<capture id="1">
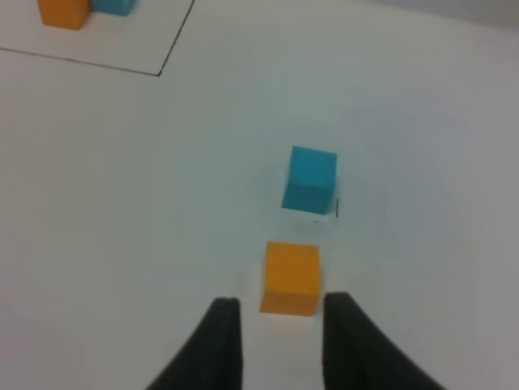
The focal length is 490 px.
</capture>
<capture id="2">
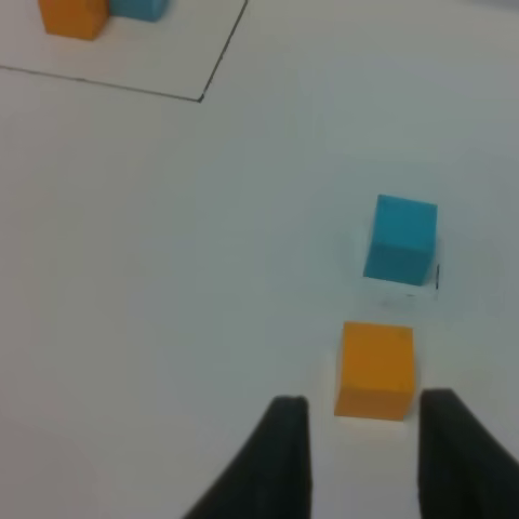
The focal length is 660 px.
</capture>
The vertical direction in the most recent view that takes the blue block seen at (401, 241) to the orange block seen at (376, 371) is down.
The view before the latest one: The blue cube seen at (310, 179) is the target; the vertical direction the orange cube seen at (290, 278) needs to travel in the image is up.
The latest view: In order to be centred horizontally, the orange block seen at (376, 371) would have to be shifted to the left.
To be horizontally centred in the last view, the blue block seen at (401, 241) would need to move left.
